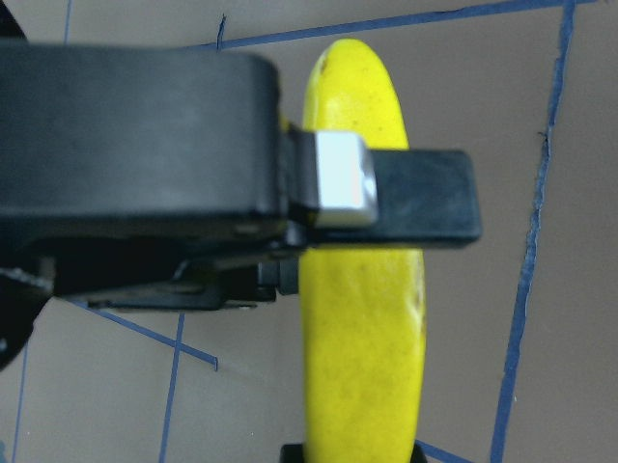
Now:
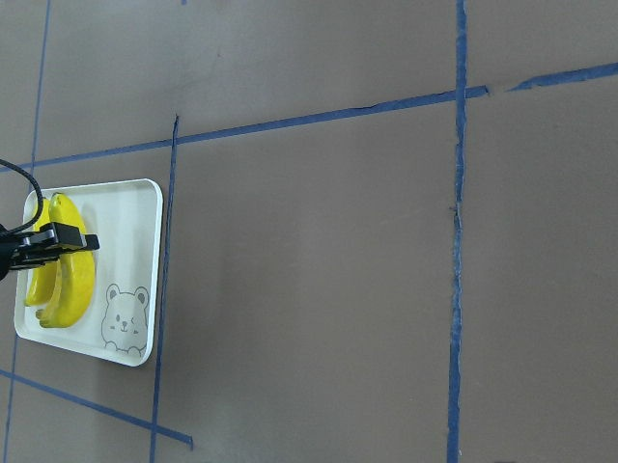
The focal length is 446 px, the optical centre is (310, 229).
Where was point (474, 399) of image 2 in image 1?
[539, 345]
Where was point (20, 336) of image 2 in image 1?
hidden
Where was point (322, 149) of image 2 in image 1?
[390, 58]
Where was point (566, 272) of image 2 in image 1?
out of view
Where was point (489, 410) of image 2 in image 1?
[554, 357]
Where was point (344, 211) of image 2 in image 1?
[409, 131]
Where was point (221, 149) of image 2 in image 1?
[272, 55]
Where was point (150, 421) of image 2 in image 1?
[174, 338]
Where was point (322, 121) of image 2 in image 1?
[394, 26]
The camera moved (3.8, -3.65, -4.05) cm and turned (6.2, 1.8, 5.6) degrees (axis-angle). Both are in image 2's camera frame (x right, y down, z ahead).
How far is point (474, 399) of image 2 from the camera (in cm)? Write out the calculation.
In image 1: (539, 345)
Lens distortion: small
Corrected for the turn = (539, 345) rotated by (-6.2, -1.8, -5.6) degrees = (541, 373)
Parallax in x = 541 - 474 = 67 px
Pixels from centre = 541 - 310 = 231 px
Depth = (focal length * move right - pixels from centre * move ahead) / parallax = (446 * 3.8 - 231 * (-4.05)) / 67 = (1694.8 - (-935.55)) / 67 = 2630.35 / 67 = 39.3 cm
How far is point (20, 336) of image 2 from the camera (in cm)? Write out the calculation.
In image 1: hidden, so can't triangulate
Estimated depth ≈ 79.3 cm
